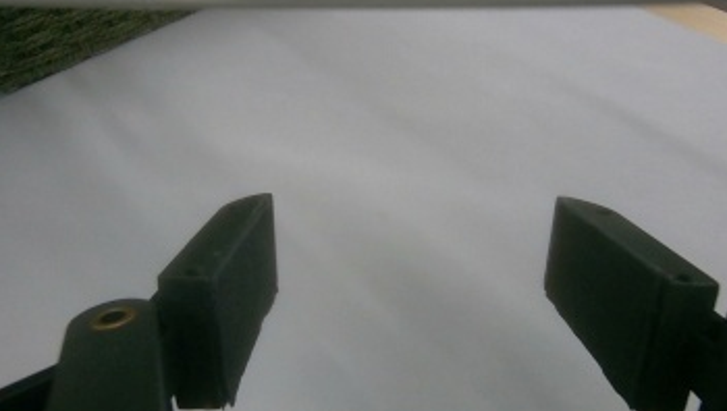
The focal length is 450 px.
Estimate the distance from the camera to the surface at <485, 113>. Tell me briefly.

Roughly 28.8 centimetres from the viewpoint.

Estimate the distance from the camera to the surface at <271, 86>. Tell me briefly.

Roughly 30.5 centimetres from the viewpoint.

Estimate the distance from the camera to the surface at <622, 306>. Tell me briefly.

Roughly 7.6 centimetres from the viewpoint.

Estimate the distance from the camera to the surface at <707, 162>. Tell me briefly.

Roughly 26.0 centimetres from the viewpoint.

